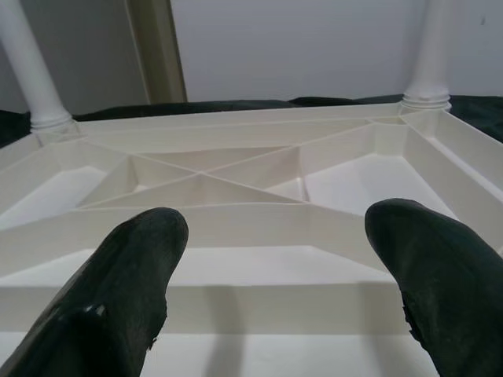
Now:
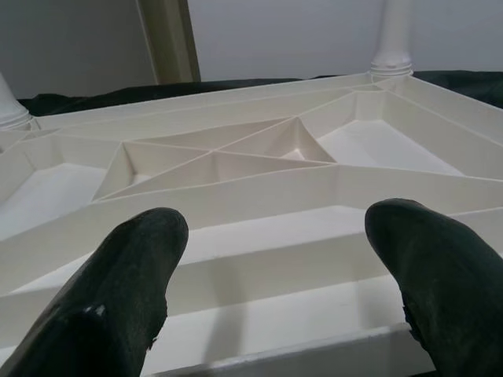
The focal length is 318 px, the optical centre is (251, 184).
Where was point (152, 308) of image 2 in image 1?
on the gripper
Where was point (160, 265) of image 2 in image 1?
on the gripper
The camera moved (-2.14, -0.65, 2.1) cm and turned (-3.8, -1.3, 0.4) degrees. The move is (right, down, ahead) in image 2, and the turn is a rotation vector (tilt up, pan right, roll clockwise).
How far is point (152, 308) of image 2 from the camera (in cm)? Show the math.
In image 1: it moves with the camera, so can't triangulate
Estimated depth ≈ 7.2 cm
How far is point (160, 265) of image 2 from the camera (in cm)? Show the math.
In image 1: it moves with the camera, so can't triangulate
Estimated depth ≈ 7.9 cm
